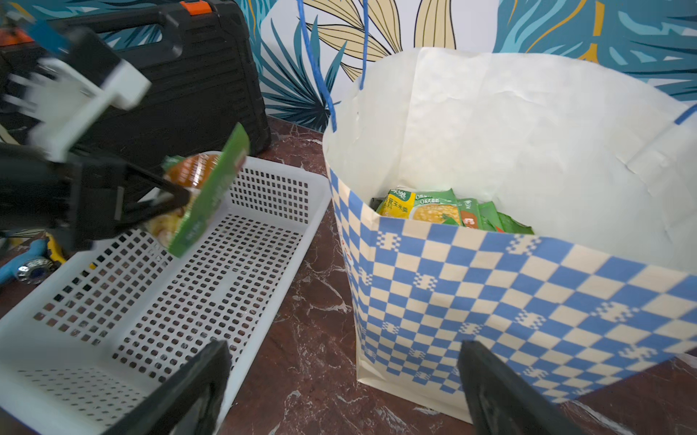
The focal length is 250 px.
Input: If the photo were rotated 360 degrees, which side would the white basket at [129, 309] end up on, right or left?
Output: left
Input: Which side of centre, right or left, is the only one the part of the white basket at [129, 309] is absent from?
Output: right
